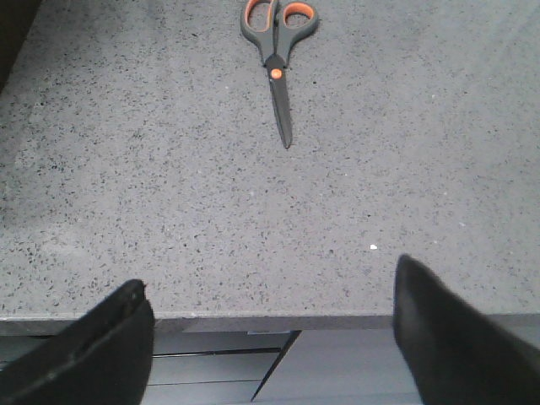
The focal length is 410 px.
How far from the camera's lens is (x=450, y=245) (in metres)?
0.313

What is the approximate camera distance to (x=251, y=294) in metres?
0.276

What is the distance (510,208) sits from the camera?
337 mm

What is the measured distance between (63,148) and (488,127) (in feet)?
1.194

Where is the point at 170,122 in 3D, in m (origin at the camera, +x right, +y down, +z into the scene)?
(-0.081, -0.058, 0.345)

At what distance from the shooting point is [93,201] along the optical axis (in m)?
0.299

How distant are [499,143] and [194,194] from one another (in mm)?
274

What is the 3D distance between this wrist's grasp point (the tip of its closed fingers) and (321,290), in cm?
17.3

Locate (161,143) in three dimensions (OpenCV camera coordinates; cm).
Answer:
(-8.5, -4.0, 33.3)

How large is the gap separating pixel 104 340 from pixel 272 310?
0.195m

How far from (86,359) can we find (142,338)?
28mm

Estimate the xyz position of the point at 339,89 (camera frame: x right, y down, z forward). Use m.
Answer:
(0.068, -0.097, 0.389)

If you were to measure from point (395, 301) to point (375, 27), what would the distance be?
396 millimetres

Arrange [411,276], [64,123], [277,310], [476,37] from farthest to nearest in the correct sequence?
1. [476,37]
2. [64,123]
3. [277,310]
4. [411,276]

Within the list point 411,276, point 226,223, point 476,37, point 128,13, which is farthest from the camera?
point 476,37

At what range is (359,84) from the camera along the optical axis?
39.5 cm

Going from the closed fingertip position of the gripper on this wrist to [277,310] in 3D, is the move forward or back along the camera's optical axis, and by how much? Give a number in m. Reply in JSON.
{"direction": "forward", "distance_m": 0.156}

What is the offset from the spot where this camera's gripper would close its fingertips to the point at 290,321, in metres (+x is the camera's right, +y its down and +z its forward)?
(0.012, 0.054, 0.159)

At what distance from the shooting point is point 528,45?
460 mm

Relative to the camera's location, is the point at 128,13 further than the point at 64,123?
Yes

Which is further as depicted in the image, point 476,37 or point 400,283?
point 476,37

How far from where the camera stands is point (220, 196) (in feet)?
1.029

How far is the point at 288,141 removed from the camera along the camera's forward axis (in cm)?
34.5

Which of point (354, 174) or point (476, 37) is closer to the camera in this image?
point (354, 174)

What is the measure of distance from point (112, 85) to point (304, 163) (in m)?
0.177

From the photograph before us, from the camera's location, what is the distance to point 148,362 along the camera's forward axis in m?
0.111

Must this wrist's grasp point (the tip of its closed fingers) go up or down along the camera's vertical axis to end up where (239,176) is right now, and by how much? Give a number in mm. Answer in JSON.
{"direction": "up", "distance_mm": 44}
